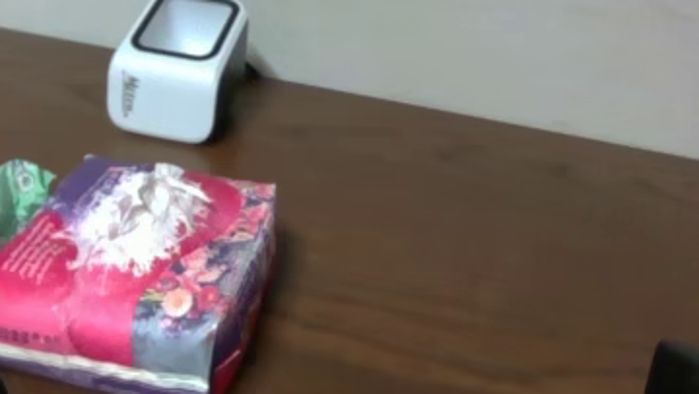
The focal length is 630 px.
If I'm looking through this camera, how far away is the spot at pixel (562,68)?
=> 56.6 cm
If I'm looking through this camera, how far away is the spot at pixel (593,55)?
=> 55.6 cm
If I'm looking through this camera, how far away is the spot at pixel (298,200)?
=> 44.4 cm
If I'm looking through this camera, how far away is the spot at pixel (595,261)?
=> 43.3 cm
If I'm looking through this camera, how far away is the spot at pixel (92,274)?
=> 26.9 cm
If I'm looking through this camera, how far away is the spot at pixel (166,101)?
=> 46.9 cm
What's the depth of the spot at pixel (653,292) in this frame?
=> 41.3 cm
